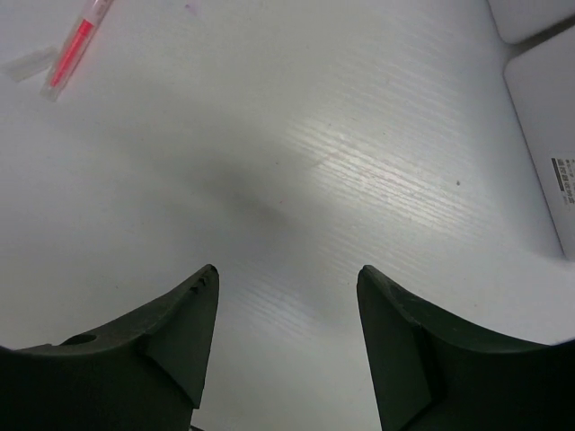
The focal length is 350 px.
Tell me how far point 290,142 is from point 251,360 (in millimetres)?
152

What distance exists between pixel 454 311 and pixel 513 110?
0.448 ft

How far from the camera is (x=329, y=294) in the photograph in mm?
240

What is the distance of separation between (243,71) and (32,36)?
0.130 meters

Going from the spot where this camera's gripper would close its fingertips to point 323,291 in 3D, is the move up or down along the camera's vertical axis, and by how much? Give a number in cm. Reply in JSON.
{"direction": "down", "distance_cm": 2.6}

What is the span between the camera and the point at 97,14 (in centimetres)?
21.2

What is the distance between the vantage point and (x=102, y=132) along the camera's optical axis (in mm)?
223

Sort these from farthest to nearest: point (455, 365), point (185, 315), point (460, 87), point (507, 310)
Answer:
point (507, 310) > point (460, 87) > point (185, 315) > point (455, 365)

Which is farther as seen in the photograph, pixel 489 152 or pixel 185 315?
pixel 489 152

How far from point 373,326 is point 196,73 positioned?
18.2 cm

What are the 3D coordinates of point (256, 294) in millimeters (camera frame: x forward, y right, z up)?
(240, -24, -52)

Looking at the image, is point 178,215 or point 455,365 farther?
point 178,215

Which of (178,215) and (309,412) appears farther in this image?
(309,412)

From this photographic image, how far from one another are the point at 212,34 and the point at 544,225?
0.247 meters

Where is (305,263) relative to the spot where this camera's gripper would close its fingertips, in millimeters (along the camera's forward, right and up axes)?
(88, 11, -7)

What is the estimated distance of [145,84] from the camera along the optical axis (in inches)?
8.62

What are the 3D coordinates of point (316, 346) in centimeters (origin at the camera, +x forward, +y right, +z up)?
(24.5, 1.7, -8.9)

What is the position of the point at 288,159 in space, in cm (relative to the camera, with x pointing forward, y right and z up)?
(22.6, -0.2, 3.7)

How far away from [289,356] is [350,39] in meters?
0.212

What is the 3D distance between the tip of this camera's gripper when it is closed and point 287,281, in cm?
9.2

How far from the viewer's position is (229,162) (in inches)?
8.91

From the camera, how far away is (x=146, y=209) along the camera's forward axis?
9.09 inches

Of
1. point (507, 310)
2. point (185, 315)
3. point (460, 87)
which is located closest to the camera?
point (185, 315)

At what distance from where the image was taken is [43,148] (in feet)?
0.738

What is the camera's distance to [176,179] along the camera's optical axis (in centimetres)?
22.8

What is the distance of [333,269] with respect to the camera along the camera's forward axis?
0.778ft

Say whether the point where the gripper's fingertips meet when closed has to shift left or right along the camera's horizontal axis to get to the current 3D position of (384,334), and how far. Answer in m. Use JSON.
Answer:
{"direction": "right", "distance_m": 0.030}
